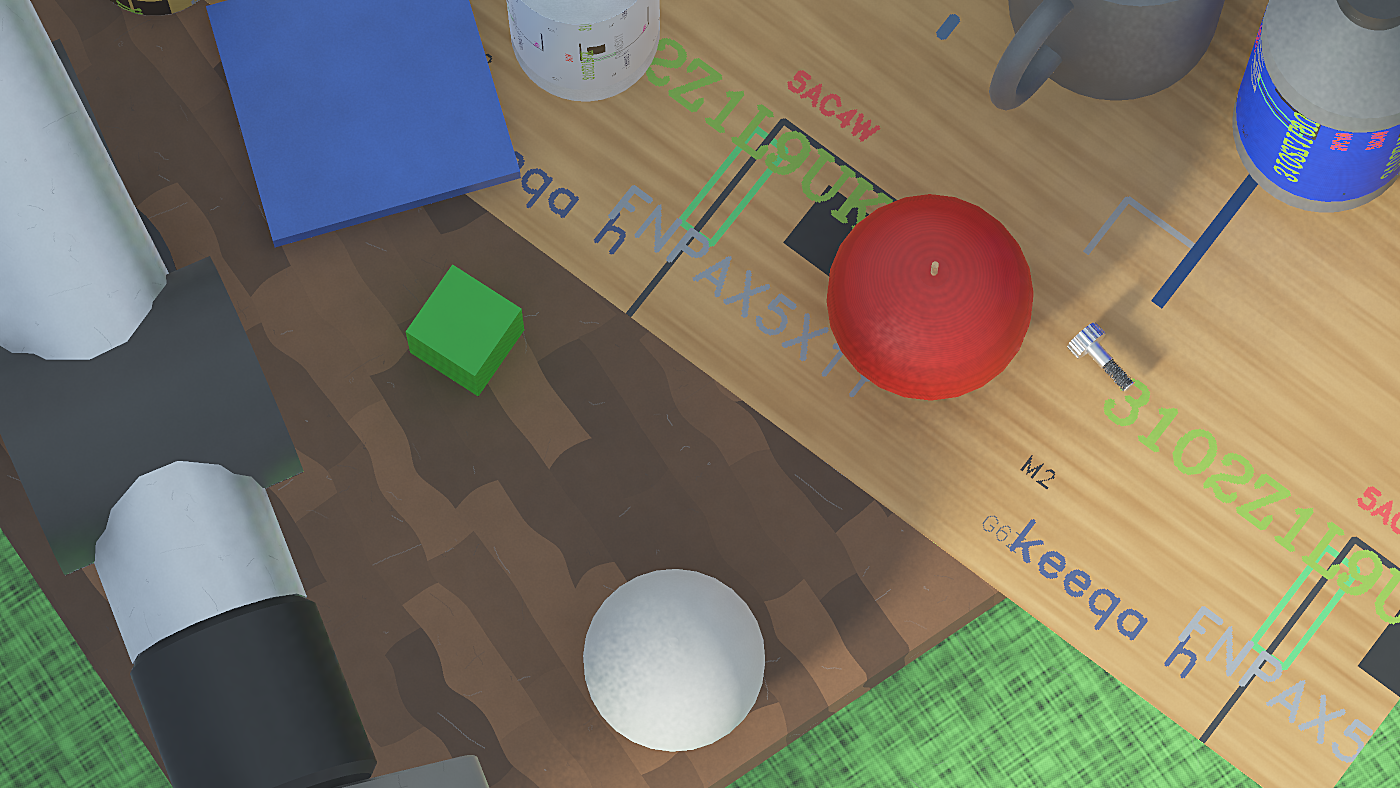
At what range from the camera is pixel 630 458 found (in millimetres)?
1944

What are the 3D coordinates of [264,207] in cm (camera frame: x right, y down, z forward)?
(-16.5, -7.1, 195.8)

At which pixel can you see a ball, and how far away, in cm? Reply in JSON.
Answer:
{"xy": [674, 660], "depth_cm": 185.8}

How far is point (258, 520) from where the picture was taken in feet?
5.028

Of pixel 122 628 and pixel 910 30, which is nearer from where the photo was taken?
pixel 122 628

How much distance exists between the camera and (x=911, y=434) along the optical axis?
194.6 centimetres

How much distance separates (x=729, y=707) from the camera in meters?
1.871

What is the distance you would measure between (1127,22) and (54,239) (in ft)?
1.677

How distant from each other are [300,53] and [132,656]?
0.486m

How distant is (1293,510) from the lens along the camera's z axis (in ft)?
6.362

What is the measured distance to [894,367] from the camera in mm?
1899

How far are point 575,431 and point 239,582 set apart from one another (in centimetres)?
43.9

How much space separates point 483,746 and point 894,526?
175mm

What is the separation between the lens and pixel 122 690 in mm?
1923

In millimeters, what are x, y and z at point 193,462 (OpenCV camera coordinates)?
(-150, 20, 1526)

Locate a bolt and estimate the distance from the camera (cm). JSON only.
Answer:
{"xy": [1099, 354], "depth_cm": 194.3}

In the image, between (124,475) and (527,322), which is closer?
(124,475)

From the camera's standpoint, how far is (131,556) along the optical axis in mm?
1522

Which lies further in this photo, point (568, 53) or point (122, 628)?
point (568, 53)
